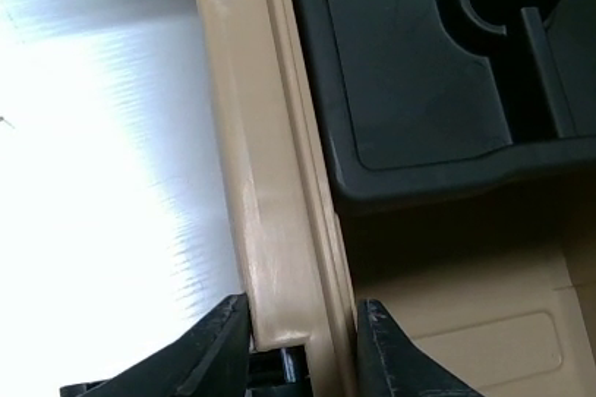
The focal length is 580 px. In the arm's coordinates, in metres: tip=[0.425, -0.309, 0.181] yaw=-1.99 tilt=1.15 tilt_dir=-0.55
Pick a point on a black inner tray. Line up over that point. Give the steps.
Black inner tray: at (472, 66)
Where the gripper would land: (302, 311)
Gap right in the picture ≈ 0.060 m
Gap up in the picture ≈ 0.087 m
Picture right, in the arm's axes = (cos(yaw), sin(yaw)) = (cos(-1.99), sin(-1.99)) = (-0.407, -0.913)
Picture up, in the arm's axes = (-sin(yaw), cos(yaw)) = (0.913, -0.407)
Move = gap right · picture right + gap up · picture up = 0.060 · (-0.407, -0.913) + 0.087 · (0.913, -0.407) = (0.055, -0.090) m
Goal = tip + move = (0.425, -0.309) + (0.055, -0.090) = (0.480, -0.399) m
Length of the move = √(0.055² + (-0.090)²) = 0.105 m
Already lined up (within 0.02 m)? 0.105 ≥ 0.02, so no
